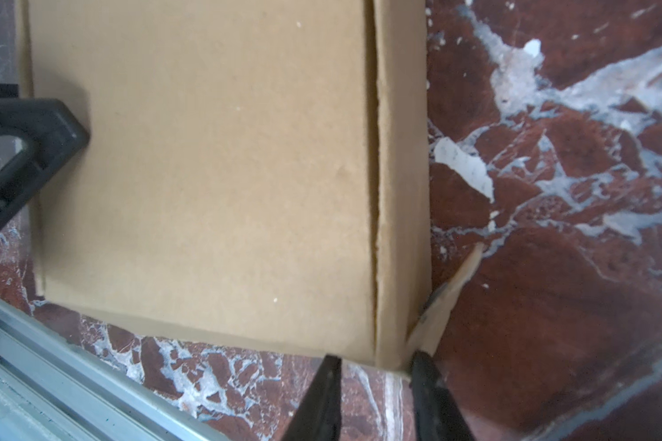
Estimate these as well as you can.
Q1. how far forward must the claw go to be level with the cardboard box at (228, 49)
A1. 0.035 m

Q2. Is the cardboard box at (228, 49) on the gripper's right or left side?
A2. left

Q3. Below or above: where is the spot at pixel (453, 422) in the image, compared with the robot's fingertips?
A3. below

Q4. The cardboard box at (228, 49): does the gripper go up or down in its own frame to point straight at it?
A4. up

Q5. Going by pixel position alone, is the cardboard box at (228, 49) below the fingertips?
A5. no

